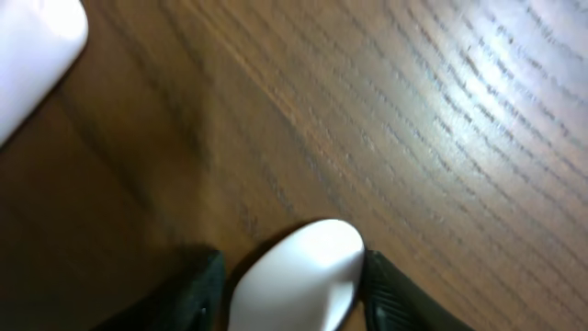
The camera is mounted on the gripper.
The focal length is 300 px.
The spot at pixel column 164, row 116 sits 9.2 cm from the camera.
From the viewpoint of this photo, the rounded white spoon bowl at column 303, row 257 is 9.2 cm away.
Looking through the camera, the spot at pixel column 302, row 17 is about 8.6 cm away.
Along the camera's viewing axis, the spot at pixel column 92, row 34 is 8.8 cm out.
The distance from the spot at pixel column 164, row 116 to the rounded white spoon bowl at column 303, row 257 is 6.1 cm.
The spot at pixel column 201, row 44 is at a depth of 8.8 cm.
The spot at pixel column 302, row 111 appears at a camera distance of 9.0 cm.
The scene depth at the spot at pixel column 78, row 43 is 8.6 cm.
